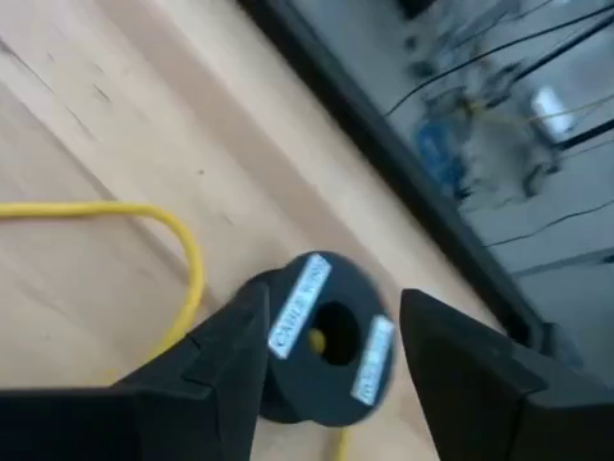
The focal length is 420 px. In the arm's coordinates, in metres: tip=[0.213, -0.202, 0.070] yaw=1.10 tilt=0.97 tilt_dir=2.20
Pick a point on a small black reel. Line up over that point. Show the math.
Small black reel: at (322, 346)
Going straight down, the gripper lands at: (218, 350)
Error right in the picture ~ 0.036 m
Error up in the picture ~ 0.002 m
Picture right, in the arm's axes = (cos(yaw), sin(yaw)) = (cos(1.10), sin(1.10)) = (0.454, 0.891)
Picture up, in the arm's axes = (-sin(yaw), cos(yaw)) = (-0.891, 0.454)
Move = error right * picture right + error up * picture up = 0.036 * (0.454, 0.891) + 0.002 * (-0.891, 0.454) = (0.015, 0.033) m
New position = tip + move = (0.213, -0.202) + (0.015, 0.033) = (0.228, -0.169) m
Distance to move = sqrt(0.015**2 + 0.033**2) = 0.036 m
Lined up before moving (within 0.02 m)? 0.036 >= 0.02, so no
